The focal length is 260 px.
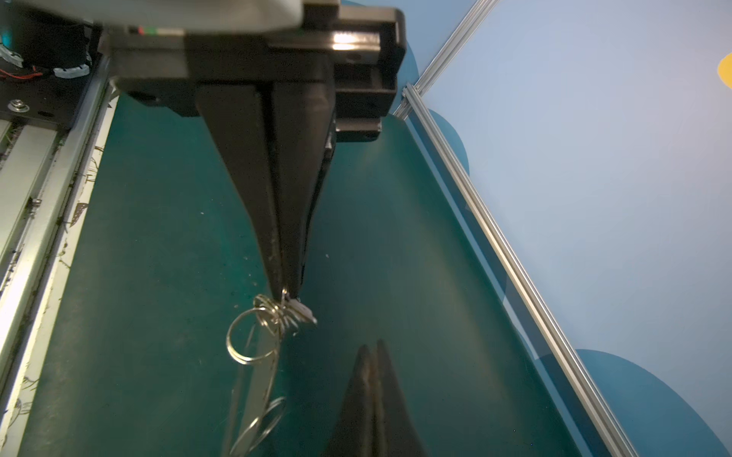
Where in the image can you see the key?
(305, 312)

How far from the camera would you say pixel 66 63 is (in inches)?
11.79

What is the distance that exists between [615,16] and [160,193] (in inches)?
33.48

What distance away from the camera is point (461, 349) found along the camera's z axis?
0.443 metres

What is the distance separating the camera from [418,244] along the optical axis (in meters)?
0.544

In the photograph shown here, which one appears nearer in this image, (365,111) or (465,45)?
(365,111)

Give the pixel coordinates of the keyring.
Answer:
(230, 347)

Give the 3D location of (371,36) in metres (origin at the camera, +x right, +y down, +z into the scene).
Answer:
(0.002, -0.063, 0.101)

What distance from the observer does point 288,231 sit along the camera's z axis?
0.105 meters

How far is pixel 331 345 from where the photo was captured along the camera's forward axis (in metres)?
0.316

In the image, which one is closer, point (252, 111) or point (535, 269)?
point (252, 111)

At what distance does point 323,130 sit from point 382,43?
4.1 cm

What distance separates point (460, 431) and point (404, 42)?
1.462 ft

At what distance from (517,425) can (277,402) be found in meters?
0.403

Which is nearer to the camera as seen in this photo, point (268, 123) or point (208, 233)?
point (268, 123)

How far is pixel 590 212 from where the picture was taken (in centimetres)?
51.7

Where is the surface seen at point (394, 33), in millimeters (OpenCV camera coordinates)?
(10, -65, 102)

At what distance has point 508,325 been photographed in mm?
570

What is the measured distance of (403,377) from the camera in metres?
0.349
